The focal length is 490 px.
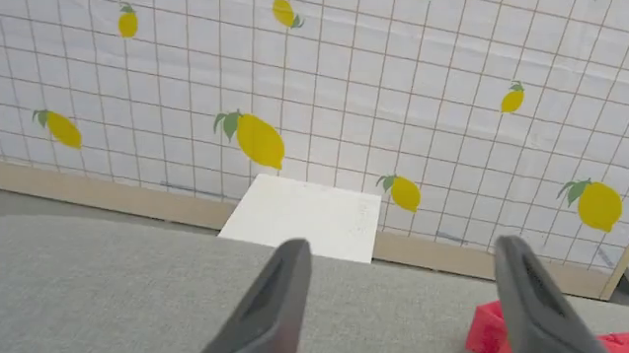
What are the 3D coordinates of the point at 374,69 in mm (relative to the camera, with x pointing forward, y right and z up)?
(737, 91, 162)

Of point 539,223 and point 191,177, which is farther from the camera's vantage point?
point 191,177

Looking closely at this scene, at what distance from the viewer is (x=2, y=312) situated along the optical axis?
0.274m

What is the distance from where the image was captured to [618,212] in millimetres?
763

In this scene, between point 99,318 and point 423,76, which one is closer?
point 99,318

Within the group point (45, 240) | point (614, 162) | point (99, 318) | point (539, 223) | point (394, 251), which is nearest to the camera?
point (99, 318)

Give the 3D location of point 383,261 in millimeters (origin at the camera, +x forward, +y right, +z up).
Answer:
(895, 130, -161)

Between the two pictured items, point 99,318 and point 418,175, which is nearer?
point 99,318

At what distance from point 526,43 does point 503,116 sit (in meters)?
0.113

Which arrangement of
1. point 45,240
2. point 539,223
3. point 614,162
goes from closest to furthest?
point 45,240, point 614,162, point 539,223

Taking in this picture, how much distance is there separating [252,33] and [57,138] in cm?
40.8

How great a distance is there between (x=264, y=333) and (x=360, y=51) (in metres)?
0.686

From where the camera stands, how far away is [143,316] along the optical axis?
272 mm

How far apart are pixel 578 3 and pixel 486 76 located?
0.155m

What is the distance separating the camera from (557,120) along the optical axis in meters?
0.717

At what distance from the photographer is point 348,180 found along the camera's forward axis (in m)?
0.833

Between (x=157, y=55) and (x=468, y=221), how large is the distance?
57.3cm

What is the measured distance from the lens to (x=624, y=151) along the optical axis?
0.716m

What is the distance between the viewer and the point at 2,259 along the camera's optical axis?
31.9 centimetres

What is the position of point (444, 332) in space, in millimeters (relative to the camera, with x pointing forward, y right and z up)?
(272, 77, -93)

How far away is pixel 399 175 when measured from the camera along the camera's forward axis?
809mm

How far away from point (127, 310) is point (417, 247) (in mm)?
664

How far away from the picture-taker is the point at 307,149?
82.0 centimetres
